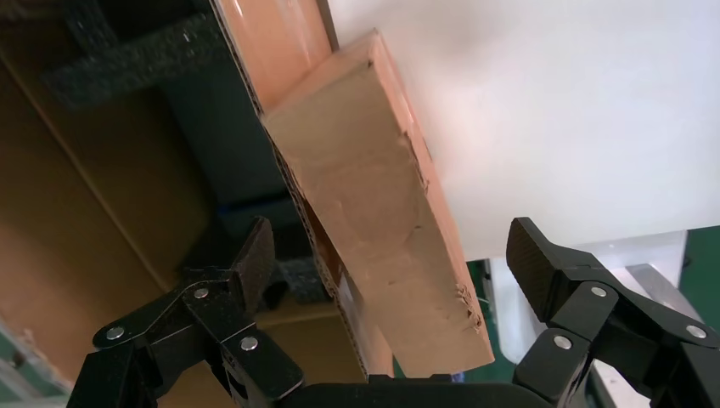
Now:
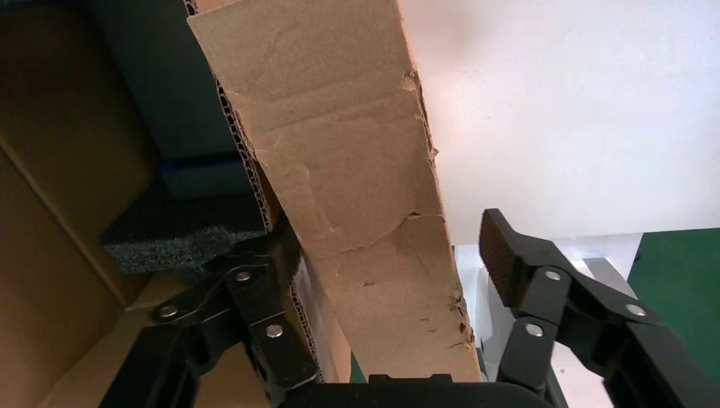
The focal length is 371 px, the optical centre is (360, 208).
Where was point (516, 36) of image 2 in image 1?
[513, 65]
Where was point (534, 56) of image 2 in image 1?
[532, 80]
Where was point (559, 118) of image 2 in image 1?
[564, 131]
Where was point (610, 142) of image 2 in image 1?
[619, 146]
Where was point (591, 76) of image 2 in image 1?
[588, 91]
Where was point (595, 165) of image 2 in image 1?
[608, 169]
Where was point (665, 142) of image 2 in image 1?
[673, 140]
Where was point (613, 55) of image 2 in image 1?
[605, 70]
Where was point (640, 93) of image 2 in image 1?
[638, 99]
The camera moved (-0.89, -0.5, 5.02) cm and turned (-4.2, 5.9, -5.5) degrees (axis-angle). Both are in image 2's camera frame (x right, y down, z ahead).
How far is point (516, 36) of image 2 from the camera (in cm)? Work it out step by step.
In image 1: (513, 65)
Lens distortion: small
With the camera's turn undone = (513, 65) rotated by (4.2, -5.9, 5.5) degrees = (488, 53)
Shift in x = 488 - 516 = -28 px
Pixels from centre = 488 - 360 = 128 px
Depth = (focal length * move right - pixels from centre * move ahead) / shift = (371 * (-0.89) - 128 * 5.02) / (-28) = (-330.19 - 642.56) / (-28) = -972.75 / (-28) = 34.7 cm
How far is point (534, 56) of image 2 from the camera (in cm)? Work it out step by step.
In image 1: (532, 80)
Lens distortion: small
With the camera's turn undone = (532, 80) rotated by (4.2, -5.9, 5.5) degrees = (504, 70)
Shift in x = 504 - 534 = -30 px
Pixels from centre = 504 - 360 = 144 px
Depth = (focal length * move right - pixels from centre * move ahead) / shift = (371 * (-0.89) - 144 * 5.02) / (-30) = (-330.19 - 722.88) / (-30) = -1053.07 / (-30) = 35.1 cm
